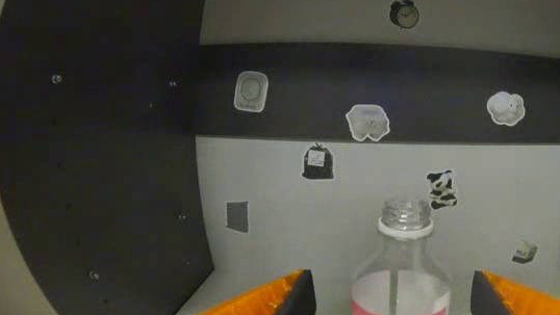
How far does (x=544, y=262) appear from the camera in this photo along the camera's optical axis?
1.073 feet

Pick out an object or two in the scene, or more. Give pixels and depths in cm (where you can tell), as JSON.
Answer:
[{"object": "clear bottle", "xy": [401, 303]}, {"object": "back wall", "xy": [372, 184], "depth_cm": 36.1}]

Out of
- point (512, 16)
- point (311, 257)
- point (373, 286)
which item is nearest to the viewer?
point (373, 286)

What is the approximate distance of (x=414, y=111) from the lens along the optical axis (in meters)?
0.332

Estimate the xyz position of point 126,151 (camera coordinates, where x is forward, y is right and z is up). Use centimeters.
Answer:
(27.7, -14.0, 0.3)

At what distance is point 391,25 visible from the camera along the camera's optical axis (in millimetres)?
317

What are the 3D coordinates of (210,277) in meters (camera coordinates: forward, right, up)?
(0.418, -0.104, -0.177)

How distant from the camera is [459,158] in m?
0.331

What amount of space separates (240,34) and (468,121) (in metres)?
0.283

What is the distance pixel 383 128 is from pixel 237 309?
0.914 feet

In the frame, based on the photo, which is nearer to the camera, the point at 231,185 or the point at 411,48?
the point at 411,48

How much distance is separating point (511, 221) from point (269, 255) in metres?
0.310

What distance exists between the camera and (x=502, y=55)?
0.293m

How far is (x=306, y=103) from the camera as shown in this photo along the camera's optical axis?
357 mm

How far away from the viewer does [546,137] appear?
299 millimetres

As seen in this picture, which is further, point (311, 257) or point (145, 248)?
point (311, 257)

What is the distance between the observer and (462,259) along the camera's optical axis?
1.166 ft

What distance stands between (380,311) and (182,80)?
0.317 metres
